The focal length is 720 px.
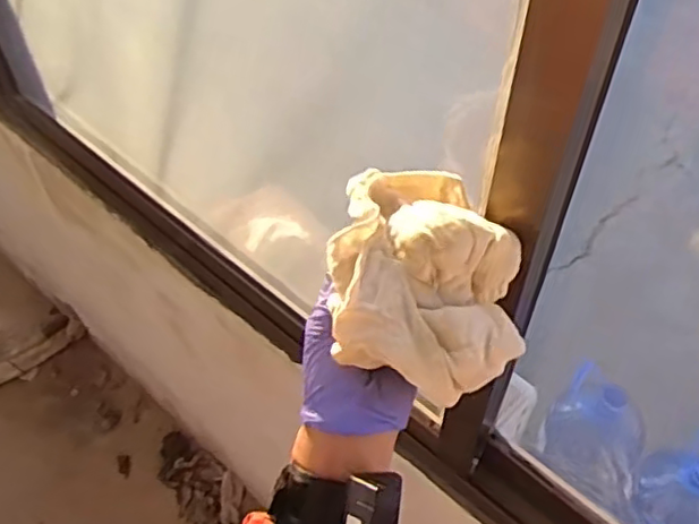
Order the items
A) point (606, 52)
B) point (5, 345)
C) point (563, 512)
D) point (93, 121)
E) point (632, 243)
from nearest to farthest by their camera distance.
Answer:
point (606, 52) < point (563, 512) < point (93, 121) < point (5, 345) < point (632, 243)

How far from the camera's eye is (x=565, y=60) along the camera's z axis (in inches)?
15.66

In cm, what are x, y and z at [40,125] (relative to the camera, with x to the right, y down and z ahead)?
(-47.9, -21.3, 119.0)

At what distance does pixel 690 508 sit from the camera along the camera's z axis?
138.7 centimetres

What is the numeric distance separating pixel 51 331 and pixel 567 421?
1.235 metres

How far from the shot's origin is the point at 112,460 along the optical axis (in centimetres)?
160.0

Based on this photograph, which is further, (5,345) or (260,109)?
(5,345)

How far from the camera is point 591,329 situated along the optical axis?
2561 millimetres

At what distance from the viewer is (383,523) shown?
1.407 feet

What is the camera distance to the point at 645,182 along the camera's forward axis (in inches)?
100.11

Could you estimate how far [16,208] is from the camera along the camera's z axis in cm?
176.9

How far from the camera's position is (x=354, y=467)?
455 millimetres

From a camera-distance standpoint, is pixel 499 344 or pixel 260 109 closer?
pixel 499 344

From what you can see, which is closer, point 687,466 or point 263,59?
point 263,59

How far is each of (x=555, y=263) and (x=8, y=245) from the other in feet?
5.634

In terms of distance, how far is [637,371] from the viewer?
8.295 feet

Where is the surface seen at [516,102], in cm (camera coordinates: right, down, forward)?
(10.3, -9.8, 43.7)

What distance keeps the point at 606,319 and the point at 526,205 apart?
7.338 feet

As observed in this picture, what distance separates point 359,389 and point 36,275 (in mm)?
1603

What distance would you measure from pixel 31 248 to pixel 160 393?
0.494m

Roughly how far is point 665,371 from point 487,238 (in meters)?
2.355

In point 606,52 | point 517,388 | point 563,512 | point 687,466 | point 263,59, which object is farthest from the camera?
point 687,466

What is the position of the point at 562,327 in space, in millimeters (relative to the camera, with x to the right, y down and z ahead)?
(781, 240, 2554)
